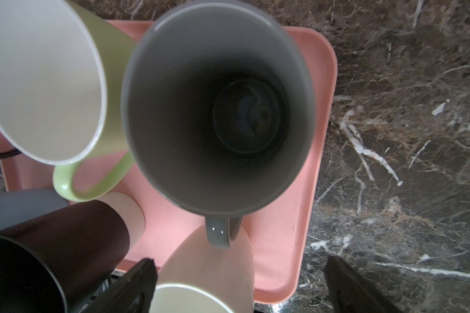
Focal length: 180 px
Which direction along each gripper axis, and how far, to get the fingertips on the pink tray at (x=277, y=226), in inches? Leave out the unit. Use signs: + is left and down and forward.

[-1.6, 2.5, 3.6]

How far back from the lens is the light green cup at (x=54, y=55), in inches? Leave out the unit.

4.7

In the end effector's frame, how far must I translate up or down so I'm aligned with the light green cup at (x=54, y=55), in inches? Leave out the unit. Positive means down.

-3.6

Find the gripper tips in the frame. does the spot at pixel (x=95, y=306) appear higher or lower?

lower

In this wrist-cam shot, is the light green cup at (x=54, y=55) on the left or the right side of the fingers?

left

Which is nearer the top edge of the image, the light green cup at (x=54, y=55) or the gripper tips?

the light green cup at (x=54, y=55)

